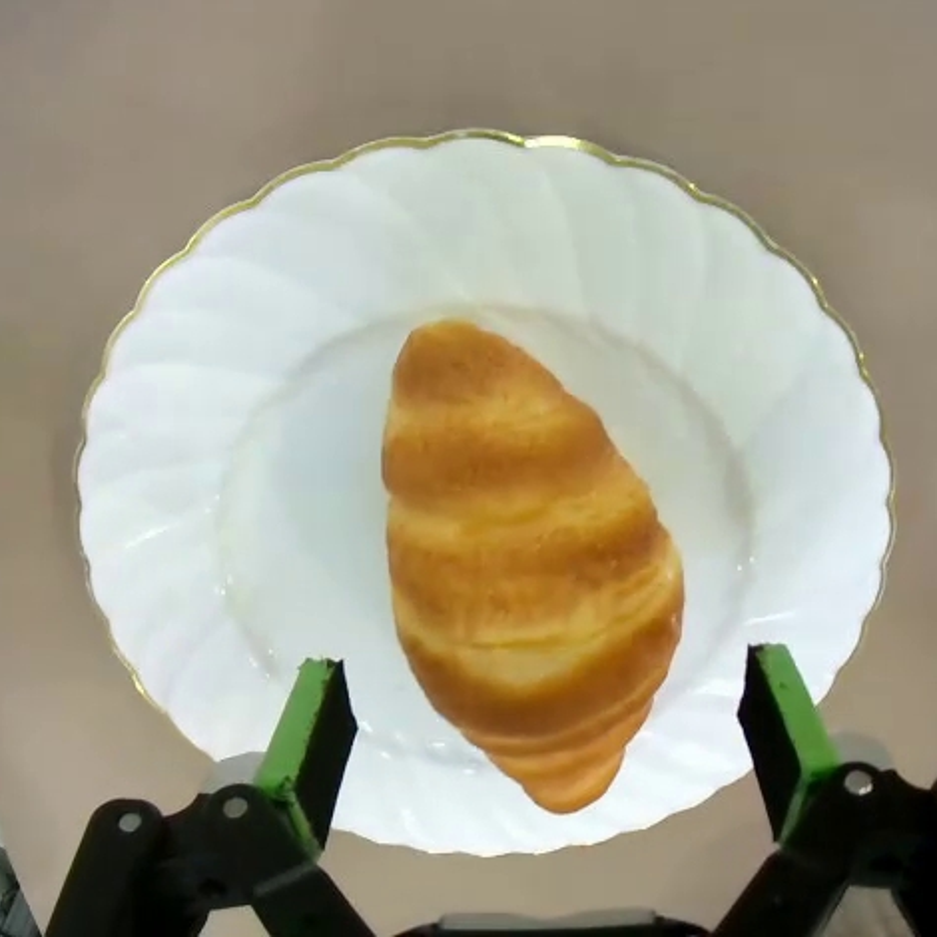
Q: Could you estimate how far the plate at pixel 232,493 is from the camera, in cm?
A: Looks like 17.6 cm.
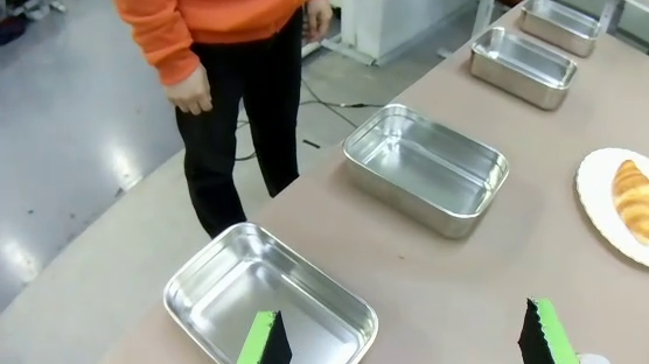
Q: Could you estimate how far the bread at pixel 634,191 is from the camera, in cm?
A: Looks like 51.1 cm.
